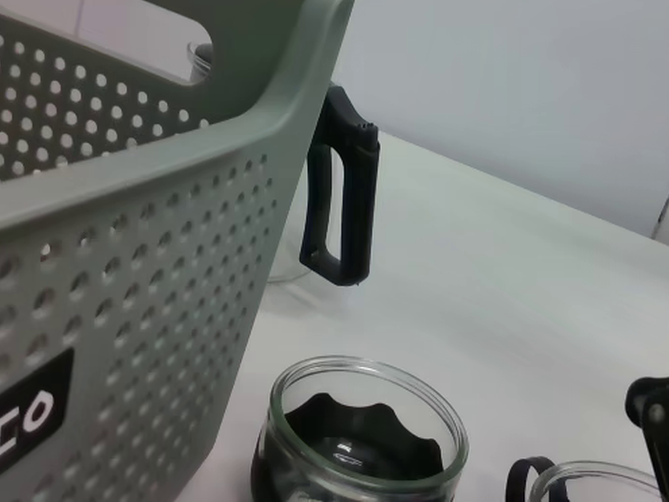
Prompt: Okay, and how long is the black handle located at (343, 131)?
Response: 10.3 cm

